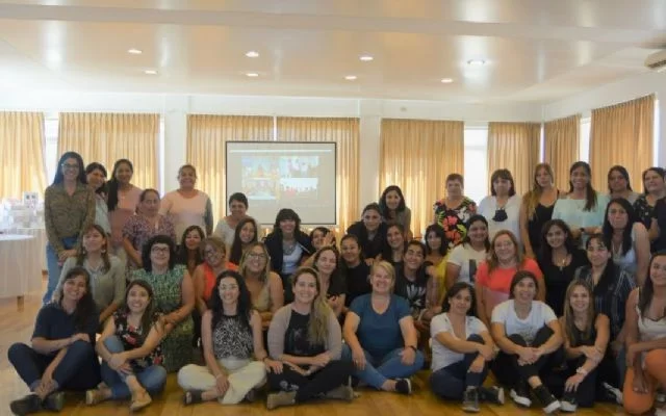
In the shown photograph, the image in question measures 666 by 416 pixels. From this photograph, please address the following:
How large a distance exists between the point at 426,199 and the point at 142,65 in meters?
5.07

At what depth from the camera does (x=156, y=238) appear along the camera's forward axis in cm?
427

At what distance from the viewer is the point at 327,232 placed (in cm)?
506

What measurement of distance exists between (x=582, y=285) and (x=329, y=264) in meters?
1.68

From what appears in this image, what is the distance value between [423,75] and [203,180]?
4.03 meters

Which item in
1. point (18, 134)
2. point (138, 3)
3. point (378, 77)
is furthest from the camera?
point (18, 134)

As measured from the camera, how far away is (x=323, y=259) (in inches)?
172

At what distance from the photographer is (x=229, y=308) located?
12.8ft

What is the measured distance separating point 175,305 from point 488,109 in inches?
296

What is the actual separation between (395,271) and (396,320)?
1.88ft

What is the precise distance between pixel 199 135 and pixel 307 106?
1802mm

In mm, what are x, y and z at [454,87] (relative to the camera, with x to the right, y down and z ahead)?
(1695, -1680, 8547)

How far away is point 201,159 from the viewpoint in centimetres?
978

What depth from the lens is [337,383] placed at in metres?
3.77

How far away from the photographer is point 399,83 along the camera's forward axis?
27.2 ft

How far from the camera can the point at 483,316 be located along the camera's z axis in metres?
4.38

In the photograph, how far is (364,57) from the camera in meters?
6.66

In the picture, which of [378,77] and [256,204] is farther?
[256,204]

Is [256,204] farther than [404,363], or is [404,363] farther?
[256,204]

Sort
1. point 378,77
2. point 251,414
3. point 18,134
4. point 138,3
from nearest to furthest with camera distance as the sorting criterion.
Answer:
point 251,414 < point 138,3 < point 378,77 < point 18,134

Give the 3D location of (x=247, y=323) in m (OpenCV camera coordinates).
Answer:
(-0.55, 0.74, 3.90)

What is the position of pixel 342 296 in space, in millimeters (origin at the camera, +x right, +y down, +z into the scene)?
(72, 644, 4426)

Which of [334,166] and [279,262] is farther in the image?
[334,166]
